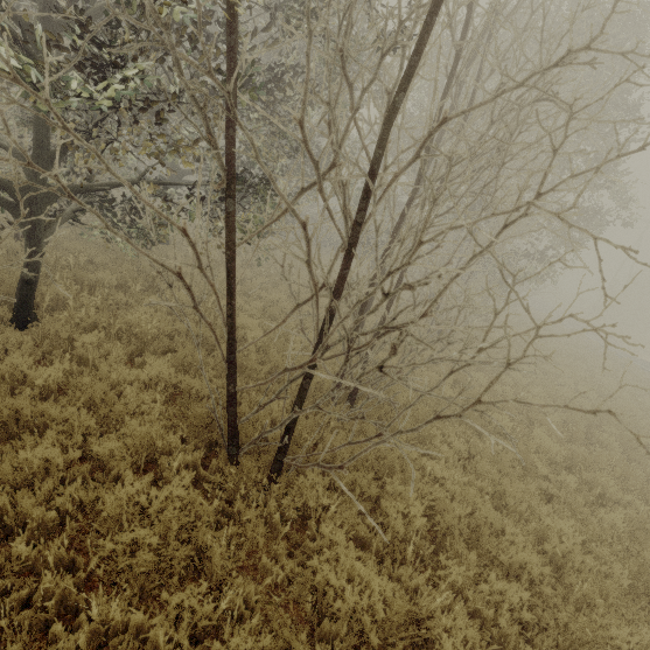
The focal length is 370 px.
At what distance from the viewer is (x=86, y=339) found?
6.40 m

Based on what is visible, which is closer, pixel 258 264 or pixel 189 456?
pixel 189 456

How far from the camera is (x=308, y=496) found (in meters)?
5.05

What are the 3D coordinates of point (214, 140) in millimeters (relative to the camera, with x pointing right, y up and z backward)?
(-1016, 1684, -3356)

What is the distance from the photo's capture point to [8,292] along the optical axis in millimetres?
7163

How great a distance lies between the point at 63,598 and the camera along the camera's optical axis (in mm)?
3286

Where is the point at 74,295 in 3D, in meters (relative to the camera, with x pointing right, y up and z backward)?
(-5.14, 0.60, -7.53)

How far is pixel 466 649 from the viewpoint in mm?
3799

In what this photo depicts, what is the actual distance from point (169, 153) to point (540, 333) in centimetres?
2295

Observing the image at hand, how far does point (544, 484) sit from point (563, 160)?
44.6 feet

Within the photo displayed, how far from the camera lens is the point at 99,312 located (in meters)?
7.97

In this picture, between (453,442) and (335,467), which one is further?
(453,442)

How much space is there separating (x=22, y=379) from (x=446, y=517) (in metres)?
6.60

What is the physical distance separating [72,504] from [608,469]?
32.1 ft

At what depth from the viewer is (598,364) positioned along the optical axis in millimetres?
19178

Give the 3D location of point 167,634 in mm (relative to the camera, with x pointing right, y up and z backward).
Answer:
(-1368, -2670, -3252)

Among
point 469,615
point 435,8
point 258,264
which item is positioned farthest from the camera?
point 258,264

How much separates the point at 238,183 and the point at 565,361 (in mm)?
16960

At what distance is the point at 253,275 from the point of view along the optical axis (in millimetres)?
14821

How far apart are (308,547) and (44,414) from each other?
3754 millimetres

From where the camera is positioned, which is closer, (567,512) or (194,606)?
(194,606)

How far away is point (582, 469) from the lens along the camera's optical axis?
24.6 feet

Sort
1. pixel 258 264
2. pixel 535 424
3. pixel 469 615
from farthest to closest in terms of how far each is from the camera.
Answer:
1. pixel 258 264
2. pixel 535 424
3. pixel 469 615
